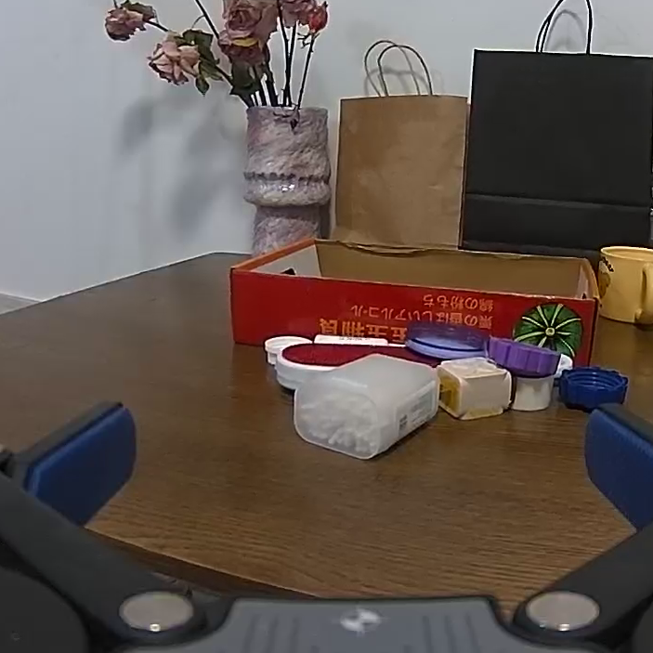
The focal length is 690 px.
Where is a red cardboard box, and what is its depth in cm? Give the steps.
Position in the image: (312, 286)
Endpoints: (231, 289), (596, 310)
Size in pixels = √((596 - 231)² + (310 - 289)²) = 366 px
Physical size ≈ 32.3 cm
Distance = focal length · physical size / size in pixels = 690 · 32.3 / 366 = 60.9 cm
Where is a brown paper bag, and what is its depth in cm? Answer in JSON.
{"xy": [399, 156], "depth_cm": 100.0}
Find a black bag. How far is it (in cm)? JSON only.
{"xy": [559, 151], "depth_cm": 87.9}
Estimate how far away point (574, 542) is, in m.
0.31
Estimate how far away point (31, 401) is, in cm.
46.1
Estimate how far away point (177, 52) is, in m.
0.93
